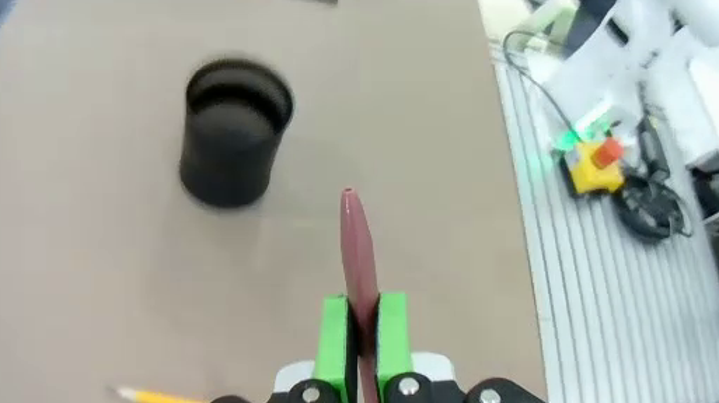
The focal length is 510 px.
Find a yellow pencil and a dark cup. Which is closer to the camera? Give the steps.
Yellow pencil: at (166, 402), depth ≈ 33.3 cm
Dark cup: at (240, 105), depth ≈ 41.2 cm
Depths: 33.3 < 41.2
Closer to the camera: yellow pencil
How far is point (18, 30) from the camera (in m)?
0.438
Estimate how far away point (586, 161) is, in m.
0.759
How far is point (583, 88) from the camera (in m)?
0.810
